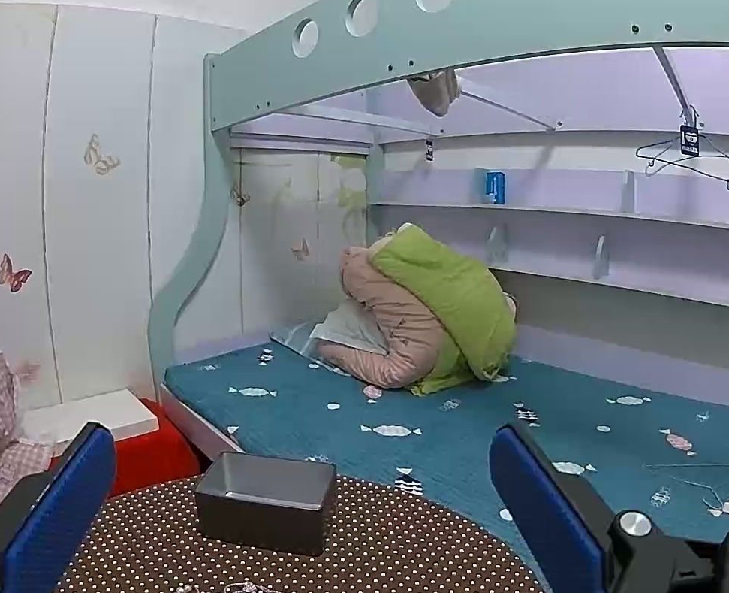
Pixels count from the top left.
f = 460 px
- Distance of point column 291, row 149 from the lens, in metres? Number only.
= 1.92
- Depth check: which is nearer the camera, point column 263, row 428 or point column 335, row 224?
= point column 263, row 428
- What's the depth of point column 272, row 401 in this frame, in metres? Number only.
= 1.46
- Are the camera and point column 423, row 316 separated by more than 0.85 m? (yes/no)
= yes
- what depth is point column 561, row 34 at
In metres, please. Number only.
= 0.69
- how far is point column 686, row 149 from point column 291, row 149 in real life
In metres, please. Number only.
= 1.55
